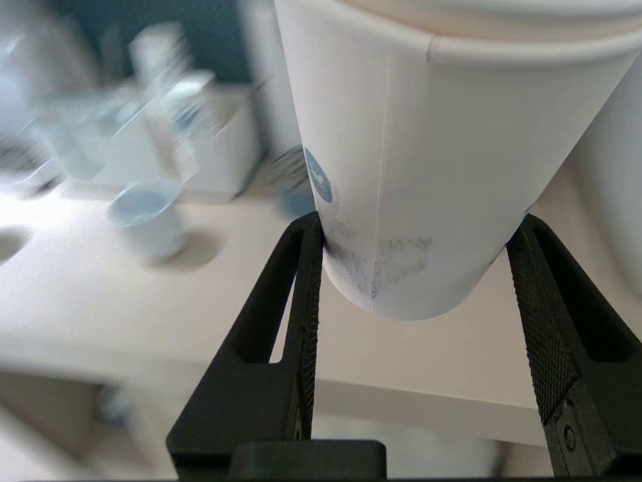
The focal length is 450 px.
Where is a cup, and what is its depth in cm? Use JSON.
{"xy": [142, 209], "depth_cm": 54.2}
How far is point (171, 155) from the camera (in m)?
0.624
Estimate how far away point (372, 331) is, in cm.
47.4
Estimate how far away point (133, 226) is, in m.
0.519
